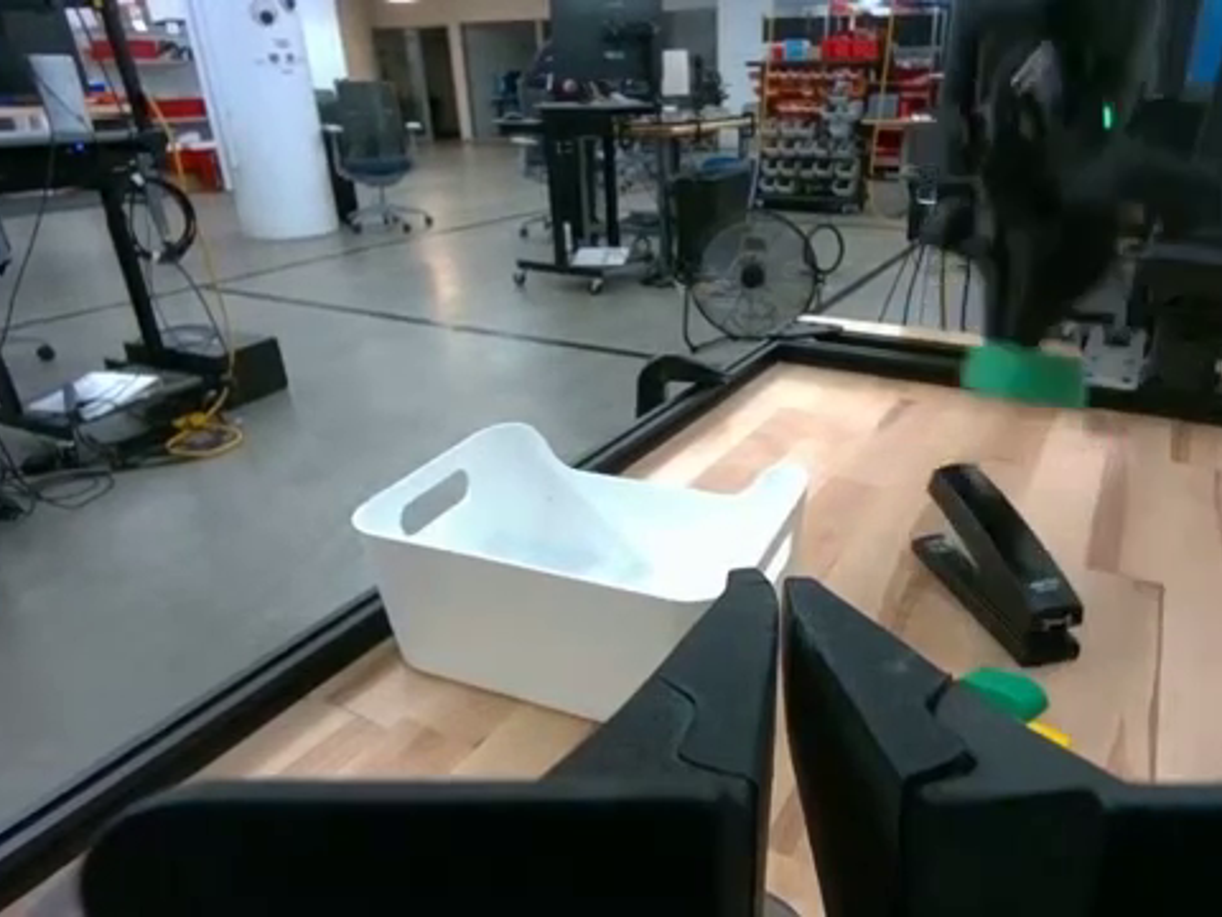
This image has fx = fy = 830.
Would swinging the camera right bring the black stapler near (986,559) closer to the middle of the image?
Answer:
Yes.
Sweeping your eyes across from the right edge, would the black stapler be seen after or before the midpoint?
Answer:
Before.
